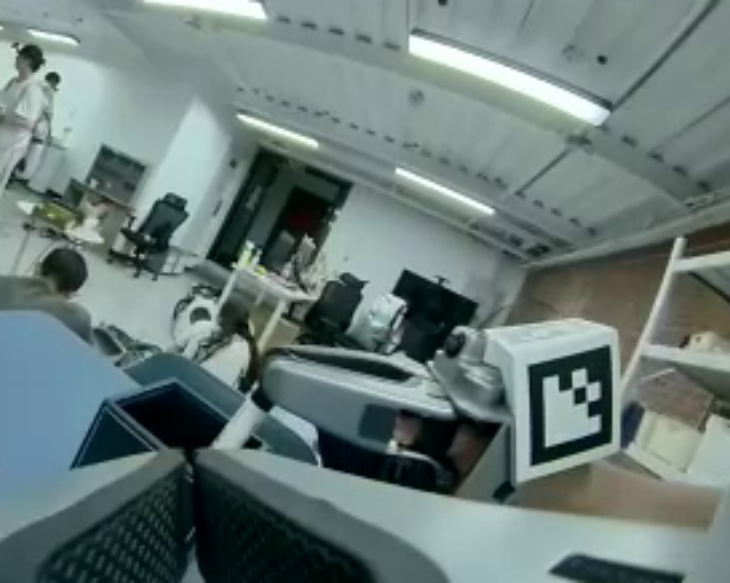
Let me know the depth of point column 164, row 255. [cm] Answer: approximately 403.1 centimetres
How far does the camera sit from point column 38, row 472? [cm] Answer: approximately 23.1 centimetres
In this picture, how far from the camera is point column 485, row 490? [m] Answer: approximately 0.189 metres
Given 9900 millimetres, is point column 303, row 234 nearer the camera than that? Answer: yes
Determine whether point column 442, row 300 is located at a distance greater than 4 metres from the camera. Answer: yes
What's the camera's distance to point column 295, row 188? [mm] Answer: approximately 4723 millimetres
